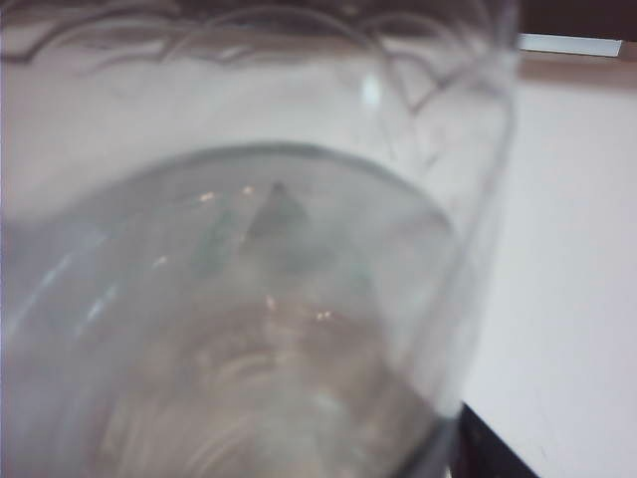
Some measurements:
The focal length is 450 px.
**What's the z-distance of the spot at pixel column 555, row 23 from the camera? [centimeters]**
approximately 48.8 centimeters

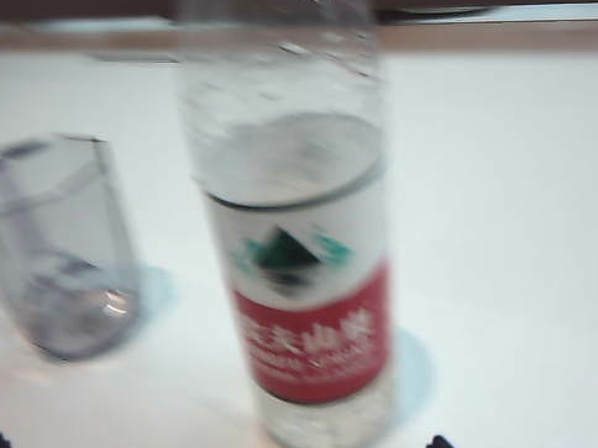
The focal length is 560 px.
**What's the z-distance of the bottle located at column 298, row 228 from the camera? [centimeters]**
approximately 16.7 centimeters

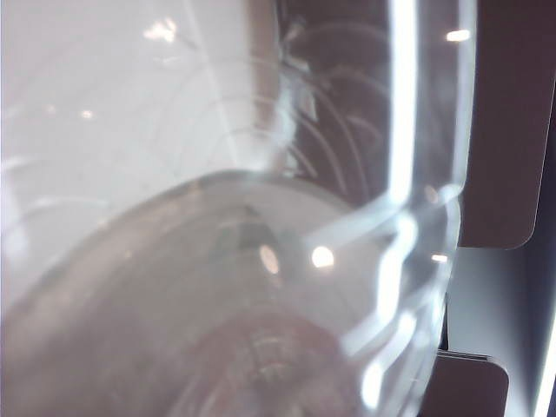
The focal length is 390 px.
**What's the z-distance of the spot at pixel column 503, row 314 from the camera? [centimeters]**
approximately 148.4 centimeters

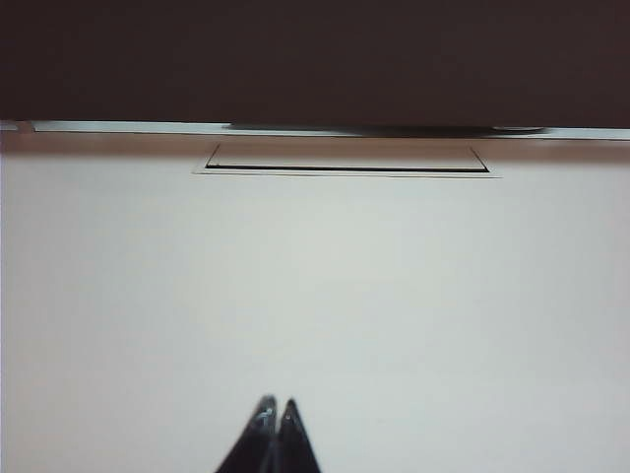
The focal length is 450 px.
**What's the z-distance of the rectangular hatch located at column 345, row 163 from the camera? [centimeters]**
approximately 61.8 centimeters

